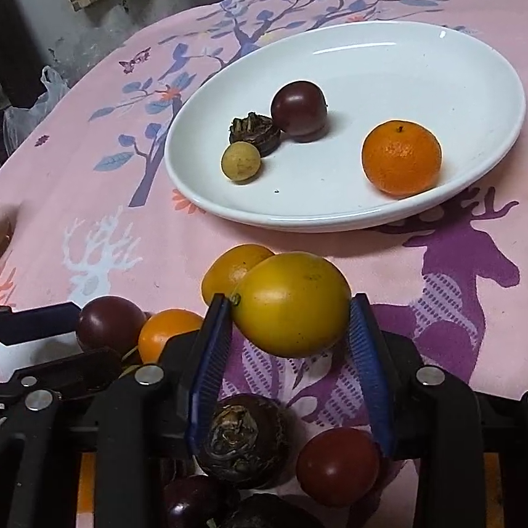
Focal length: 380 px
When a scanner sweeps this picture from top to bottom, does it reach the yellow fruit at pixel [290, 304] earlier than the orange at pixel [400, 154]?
No
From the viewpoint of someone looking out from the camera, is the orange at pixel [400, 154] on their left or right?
Right
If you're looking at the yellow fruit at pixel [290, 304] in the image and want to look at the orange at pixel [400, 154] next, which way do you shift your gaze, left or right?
Right
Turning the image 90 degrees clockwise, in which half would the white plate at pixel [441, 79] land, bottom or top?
Bottom
